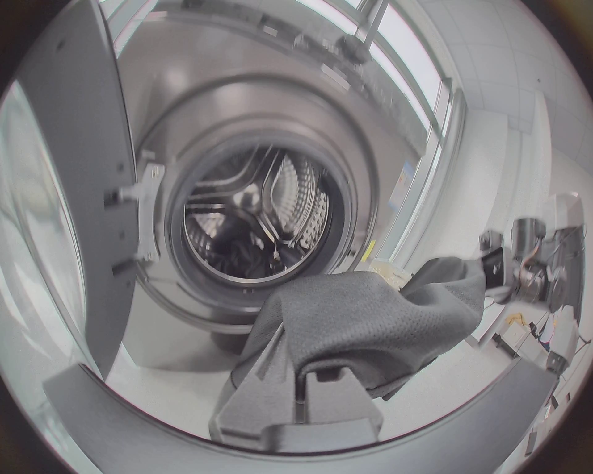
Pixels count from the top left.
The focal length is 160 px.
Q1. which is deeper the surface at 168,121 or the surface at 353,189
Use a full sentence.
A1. Ranking the surface at 168,121 and the surface at 353,189 by depth, the farther comes out as the surface at 353,189.

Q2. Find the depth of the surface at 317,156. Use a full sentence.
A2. The surface at 317,156 has a depth from the camera of 22 cm.

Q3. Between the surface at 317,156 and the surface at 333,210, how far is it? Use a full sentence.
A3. The 3D distance between the surface at 333,210 and the surface at 317,156 comes to 12 cm.

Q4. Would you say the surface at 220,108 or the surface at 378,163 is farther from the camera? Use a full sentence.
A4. Of the surface at 220,108 and the surface at 378,163, the one with the larger depth is the surface at 378,163.

